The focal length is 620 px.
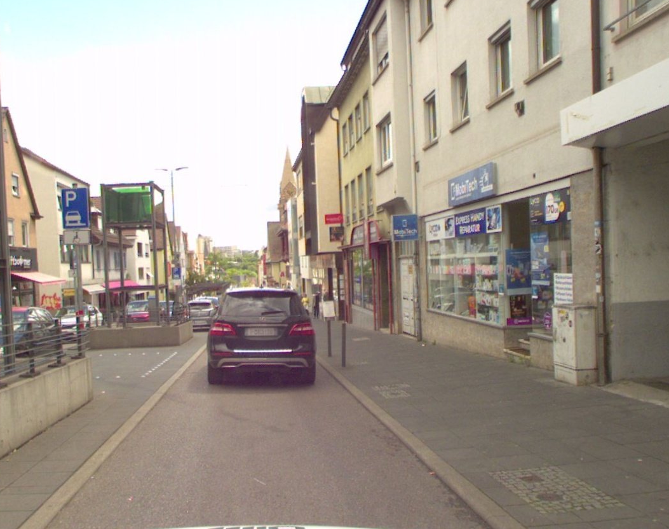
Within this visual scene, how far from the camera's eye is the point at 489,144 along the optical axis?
1244cm

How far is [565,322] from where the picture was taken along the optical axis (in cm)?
913

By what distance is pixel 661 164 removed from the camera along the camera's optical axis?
8801 mm

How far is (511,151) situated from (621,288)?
11.9ft

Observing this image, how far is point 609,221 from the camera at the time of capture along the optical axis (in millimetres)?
8651

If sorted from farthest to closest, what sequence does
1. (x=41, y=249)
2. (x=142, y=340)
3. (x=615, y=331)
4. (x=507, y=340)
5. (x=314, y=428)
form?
(x=41, y=249) > (x=142, y=340) > (x=507, y=340) > (x=615, y=331) > (x=314, y=428)

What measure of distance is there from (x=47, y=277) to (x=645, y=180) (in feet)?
101

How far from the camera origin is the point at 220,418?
7.50 meters

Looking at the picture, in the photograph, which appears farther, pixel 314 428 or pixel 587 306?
pixel 587 306

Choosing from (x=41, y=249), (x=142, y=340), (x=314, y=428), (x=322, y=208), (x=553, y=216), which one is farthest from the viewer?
(x=41, y=249)

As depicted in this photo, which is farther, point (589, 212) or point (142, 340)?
point (142, 340)

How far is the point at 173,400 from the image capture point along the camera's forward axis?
879cm

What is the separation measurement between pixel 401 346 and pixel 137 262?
51548mm

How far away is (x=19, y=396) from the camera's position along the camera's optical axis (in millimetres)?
6002

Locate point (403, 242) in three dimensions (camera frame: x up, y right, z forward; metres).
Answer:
(0.64, 1.98, 19.61)

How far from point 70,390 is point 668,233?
8.17 metres

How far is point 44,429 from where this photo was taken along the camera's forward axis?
668cm

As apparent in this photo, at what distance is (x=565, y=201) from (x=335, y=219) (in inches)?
784

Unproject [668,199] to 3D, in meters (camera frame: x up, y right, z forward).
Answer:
(0.81, 4.25, 8.82)

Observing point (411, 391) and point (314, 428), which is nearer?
point (314, 428)

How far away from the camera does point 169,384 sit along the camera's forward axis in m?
10.3

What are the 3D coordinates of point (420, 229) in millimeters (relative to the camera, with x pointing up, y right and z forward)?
(898, 2174, 17193)

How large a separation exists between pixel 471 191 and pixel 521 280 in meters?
2.13
